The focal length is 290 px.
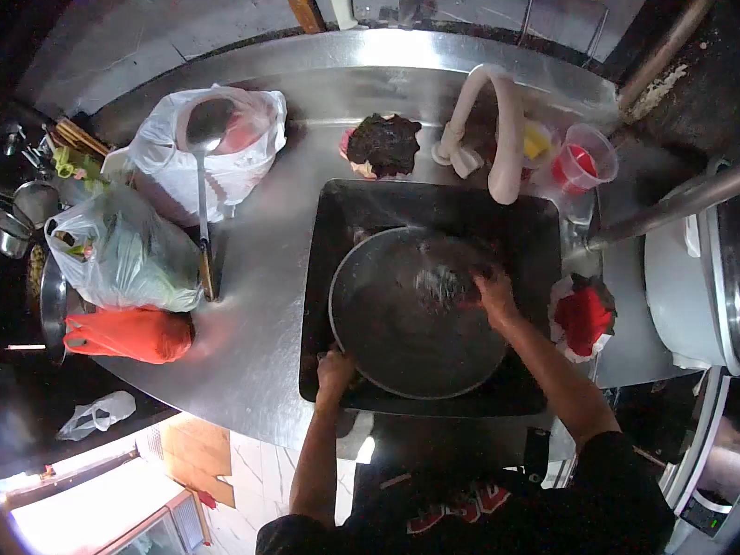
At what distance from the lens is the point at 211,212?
0.487 m

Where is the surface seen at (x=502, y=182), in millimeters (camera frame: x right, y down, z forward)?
(115, -84, 221)

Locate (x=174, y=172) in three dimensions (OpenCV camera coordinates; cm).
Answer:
(-34.8, -18.3, 39.3)

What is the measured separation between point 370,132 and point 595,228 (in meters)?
0.480

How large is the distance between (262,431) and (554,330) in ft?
1.857

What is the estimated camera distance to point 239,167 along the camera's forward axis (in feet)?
1.341

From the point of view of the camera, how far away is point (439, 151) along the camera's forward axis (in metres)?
0.460

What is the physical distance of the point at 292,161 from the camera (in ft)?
1.687

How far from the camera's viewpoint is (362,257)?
2.442 ft

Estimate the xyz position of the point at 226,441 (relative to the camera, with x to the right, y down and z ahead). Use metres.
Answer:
(-0.800, 0.899, 1.236)

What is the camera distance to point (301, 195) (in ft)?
1.670

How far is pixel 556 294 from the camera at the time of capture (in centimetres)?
42.8

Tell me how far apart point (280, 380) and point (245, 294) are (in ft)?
0.566

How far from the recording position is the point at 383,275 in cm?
75.5

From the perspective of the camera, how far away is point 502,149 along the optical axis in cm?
20.9
